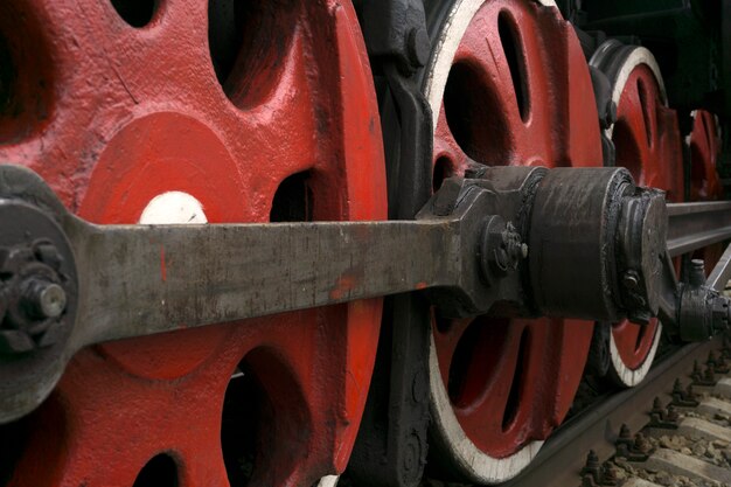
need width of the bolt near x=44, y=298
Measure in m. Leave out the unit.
0.06
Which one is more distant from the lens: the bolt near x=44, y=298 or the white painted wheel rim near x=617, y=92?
white painted wheel rim
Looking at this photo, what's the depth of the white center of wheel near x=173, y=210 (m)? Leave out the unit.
2.40
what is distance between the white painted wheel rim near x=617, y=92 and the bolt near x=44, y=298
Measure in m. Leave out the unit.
3.29
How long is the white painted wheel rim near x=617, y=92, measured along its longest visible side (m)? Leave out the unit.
1.42
